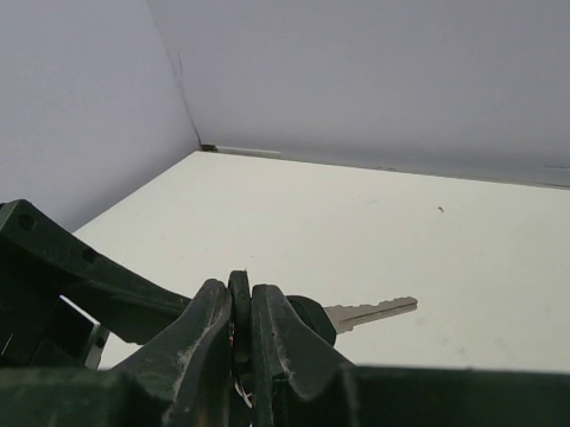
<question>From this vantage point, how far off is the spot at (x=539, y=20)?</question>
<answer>500 millimeters</answer>
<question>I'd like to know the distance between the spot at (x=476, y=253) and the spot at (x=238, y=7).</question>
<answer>498 millimeters</answer>
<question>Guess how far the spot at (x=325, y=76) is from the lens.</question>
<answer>692 millimeters</answer>
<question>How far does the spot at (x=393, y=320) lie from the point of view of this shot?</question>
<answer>423 millimeters</answer>
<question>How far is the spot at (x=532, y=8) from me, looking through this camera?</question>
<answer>498 millimeters</answer>
